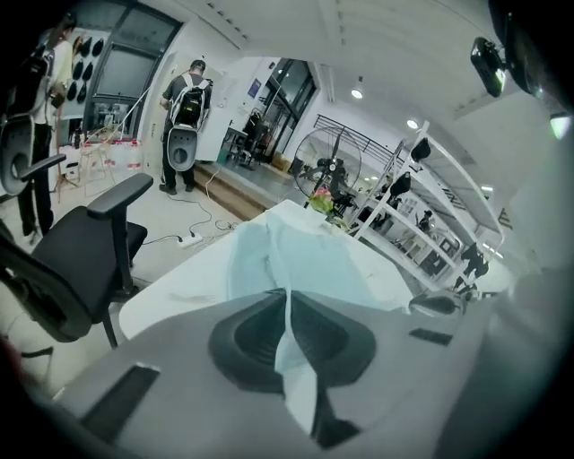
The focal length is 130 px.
1. Is the spot at pixel (267, 102) at a shallower depth than the spot at pixel (287, 219)? Answer in JSON.
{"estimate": false}
2. what depth is the spot at pixel (252, 283) at
Measure in feet. Answer in JSON.
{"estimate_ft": 0.6}
3. What is the Euclidean distance between the spot at pixel (252, 283) and the spot at pixel (230, 201)? Measure in feet. Answer in JSON.
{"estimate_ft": 5.9}
4. The spot at pixel (230, 201) — depth? Measure in feet. Answer in JSON.
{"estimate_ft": 5.9}
